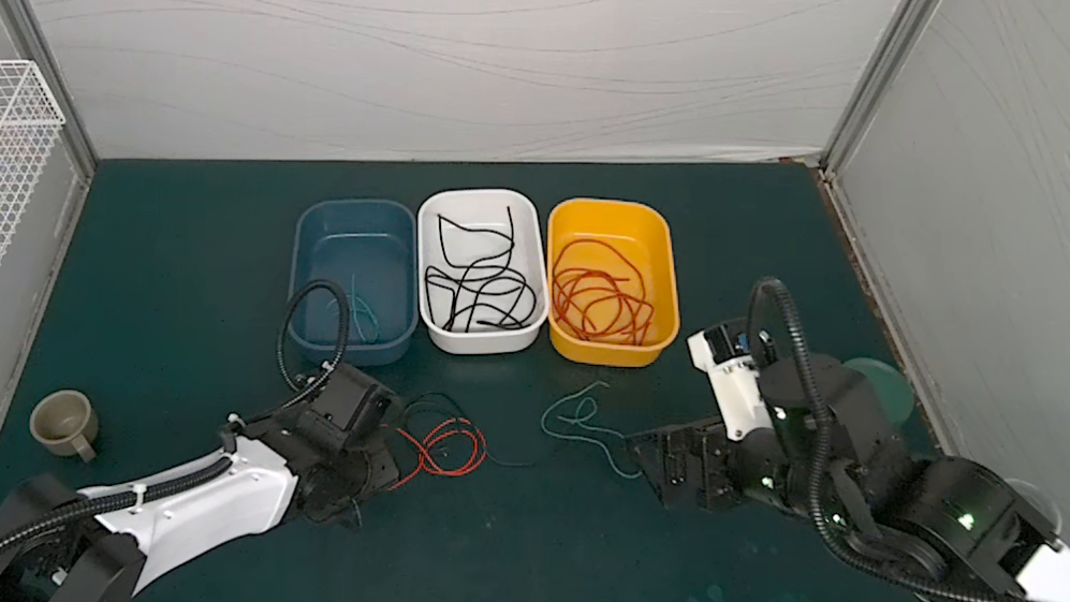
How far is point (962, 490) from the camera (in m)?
0.503
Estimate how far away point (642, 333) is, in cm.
101.9
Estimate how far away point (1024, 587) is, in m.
0.457
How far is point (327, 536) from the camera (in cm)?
87.0
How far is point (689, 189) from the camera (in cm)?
120.5
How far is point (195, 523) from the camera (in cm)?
52.0
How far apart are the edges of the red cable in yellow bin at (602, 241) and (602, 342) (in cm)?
16.3
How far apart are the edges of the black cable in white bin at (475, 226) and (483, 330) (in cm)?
17.0
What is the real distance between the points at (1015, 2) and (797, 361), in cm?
68.3
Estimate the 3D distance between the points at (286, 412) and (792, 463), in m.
0.420
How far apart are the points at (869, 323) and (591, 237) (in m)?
0.387
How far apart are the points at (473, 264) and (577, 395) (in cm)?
23.1
